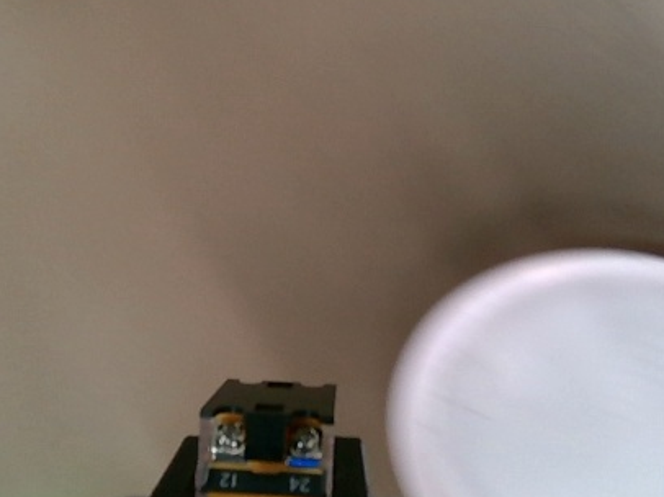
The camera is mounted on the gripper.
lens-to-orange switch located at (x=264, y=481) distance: 13 cm.
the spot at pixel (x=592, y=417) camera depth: 28 cm.
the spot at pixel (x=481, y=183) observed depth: 28 cm.
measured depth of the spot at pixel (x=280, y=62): 31 cm.
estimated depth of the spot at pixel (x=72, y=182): 38 cm.
